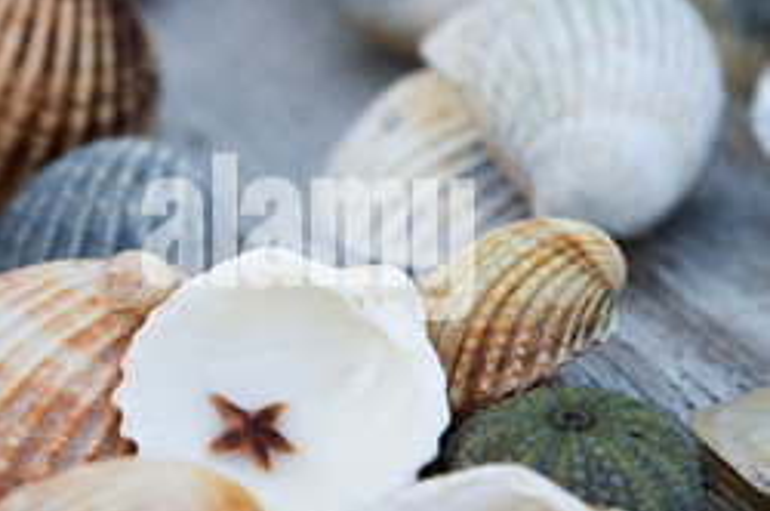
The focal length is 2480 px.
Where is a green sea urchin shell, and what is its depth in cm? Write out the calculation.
Location: (592, 454)
Endpoints: (466, 420), (700, 487)
Span in the image = √((700 - 466)² + (487 - 420)²) = 243 px
Actual span ≈ 2.4 cm
Distance = focal length × actual span / span in the image = 2480 × 2.4 / 243 = 24.5 cm
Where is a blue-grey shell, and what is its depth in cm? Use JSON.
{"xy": [109, 210], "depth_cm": 28.9}
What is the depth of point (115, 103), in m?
0.325
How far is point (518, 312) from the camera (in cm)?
25.8
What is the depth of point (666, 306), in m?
0.297
